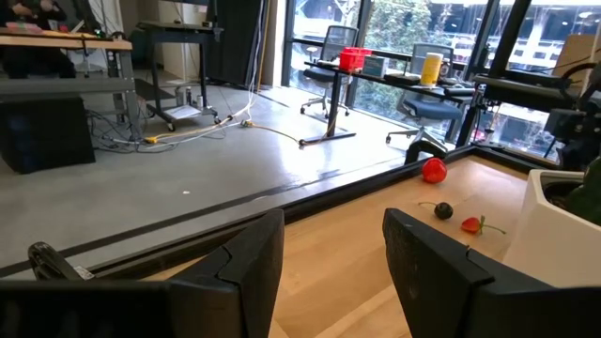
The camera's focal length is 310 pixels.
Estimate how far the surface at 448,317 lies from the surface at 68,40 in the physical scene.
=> 1.88m
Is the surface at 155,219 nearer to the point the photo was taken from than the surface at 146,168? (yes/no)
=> yes
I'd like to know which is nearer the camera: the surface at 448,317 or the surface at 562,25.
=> the surface at 448,317
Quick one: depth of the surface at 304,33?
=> 3.89m
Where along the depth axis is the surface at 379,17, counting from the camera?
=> 3.22m
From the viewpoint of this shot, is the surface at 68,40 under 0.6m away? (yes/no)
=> no
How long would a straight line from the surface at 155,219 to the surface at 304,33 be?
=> 3.19m
